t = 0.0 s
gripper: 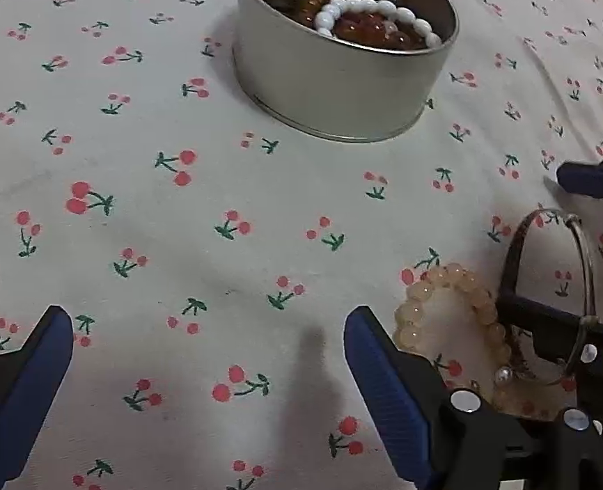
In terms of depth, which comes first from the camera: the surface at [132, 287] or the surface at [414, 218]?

The closer one is the surface at [132, 287].

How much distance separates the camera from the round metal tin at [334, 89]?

That's 15.4cm.

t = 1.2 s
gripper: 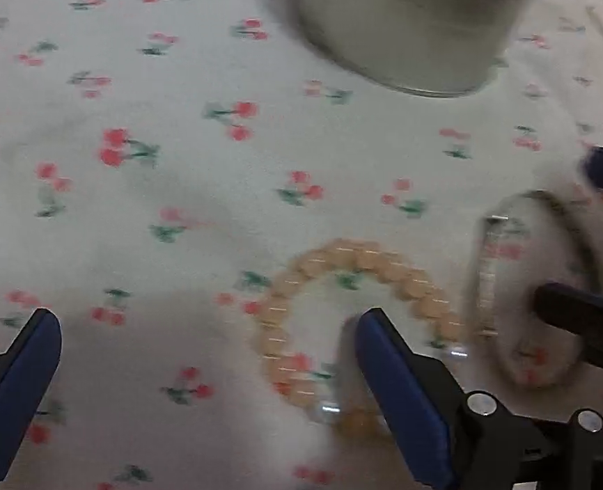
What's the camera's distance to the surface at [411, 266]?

The camera is 12.7cm from the surface at [411, 266].

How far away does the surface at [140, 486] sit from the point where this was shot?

9.6cm, roughly.

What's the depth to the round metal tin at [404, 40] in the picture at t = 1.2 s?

13.0cm, roughly.

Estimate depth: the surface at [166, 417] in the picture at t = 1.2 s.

It's 10.6cm away.

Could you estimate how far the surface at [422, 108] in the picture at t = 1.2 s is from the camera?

Approximately 14.5cm.

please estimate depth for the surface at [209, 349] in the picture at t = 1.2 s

Estimated at 11.4cm.

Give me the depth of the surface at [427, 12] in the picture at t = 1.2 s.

The camera is 11.8cm from the surface at [427, 12] in the picture at t = 1.2 s.

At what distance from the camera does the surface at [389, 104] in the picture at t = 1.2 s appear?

14.4cm or so.

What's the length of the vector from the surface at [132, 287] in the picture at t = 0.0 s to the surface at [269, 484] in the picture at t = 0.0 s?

Close to 8.2cm.

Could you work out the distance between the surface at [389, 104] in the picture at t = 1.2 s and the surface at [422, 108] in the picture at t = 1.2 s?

Roughly 1.3cm in a straight line.

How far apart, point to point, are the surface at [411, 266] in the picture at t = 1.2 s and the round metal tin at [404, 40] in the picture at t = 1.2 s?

Roughly 7.3cm in a straight line.

